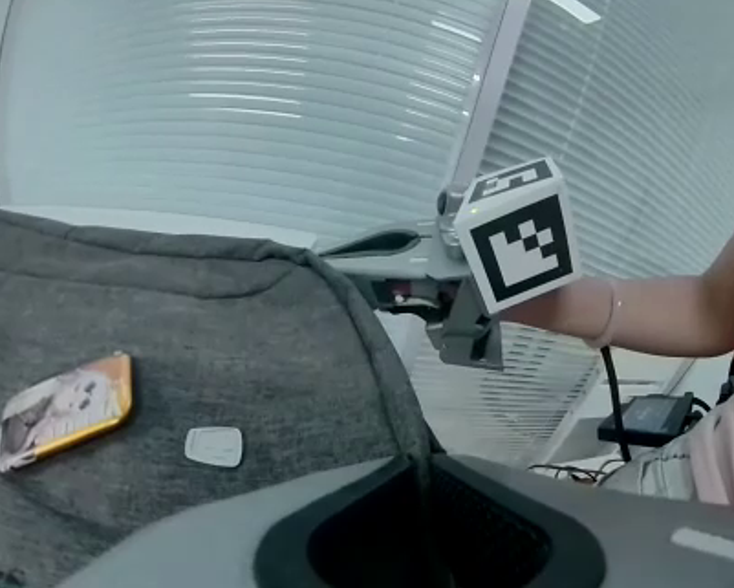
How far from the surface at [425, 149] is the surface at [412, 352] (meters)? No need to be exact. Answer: 0.37 m.
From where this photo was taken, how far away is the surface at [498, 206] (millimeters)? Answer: 126 mm.
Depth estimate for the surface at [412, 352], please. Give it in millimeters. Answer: 542 mm.
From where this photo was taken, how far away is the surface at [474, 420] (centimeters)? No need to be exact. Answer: 63 cm.
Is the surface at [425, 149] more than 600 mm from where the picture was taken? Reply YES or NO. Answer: NO.
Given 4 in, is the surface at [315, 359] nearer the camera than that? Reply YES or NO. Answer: NO.
